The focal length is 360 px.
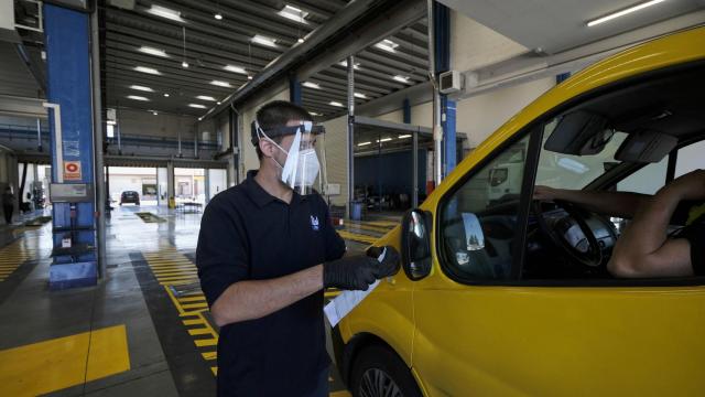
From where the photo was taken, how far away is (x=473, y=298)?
1346 millimetres

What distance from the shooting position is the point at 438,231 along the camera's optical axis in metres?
1.58

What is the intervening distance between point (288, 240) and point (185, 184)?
1618 inches

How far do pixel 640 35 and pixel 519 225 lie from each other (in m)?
8.19

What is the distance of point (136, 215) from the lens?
2022 centimetres

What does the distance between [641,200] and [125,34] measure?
48.3 ft

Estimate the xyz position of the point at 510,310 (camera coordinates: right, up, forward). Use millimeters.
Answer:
(536, -379, 1221)

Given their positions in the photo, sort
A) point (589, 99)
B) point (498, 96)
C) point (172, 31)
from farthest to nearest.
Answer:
point (498, 96), point (172, 31), point (589, 99)

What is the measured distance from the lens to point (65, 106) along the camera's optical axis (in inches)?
221

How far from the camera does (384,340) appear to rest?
1788mm

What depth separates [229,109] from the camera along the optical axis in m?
22.8

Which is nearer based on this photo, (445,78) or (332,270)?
(332,270)

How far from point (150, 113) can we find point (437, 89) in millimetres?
24027

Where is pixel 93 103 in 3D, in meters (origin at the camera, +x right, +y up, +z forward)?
(-4.35, 1.60, 6.04)

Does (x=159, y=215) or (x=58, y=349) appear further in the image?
(x=159, y=215)

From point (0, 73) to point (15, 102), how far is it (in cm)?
1301

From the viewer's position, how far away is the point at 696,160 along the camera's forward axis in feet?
6.40

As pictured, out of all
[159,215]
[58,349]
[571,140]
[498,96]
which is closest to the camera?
[571,140]

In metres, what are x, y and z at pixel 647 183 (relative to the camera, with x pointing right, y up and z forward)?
(1.73, 0.09, 2.12)

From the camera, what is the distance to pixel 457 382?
1.41 m

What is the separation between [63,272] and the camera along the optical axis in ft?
18.3

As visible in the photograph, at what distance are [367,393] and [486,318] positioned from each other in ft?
3.23

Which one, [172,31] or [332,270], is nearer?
[332,270]
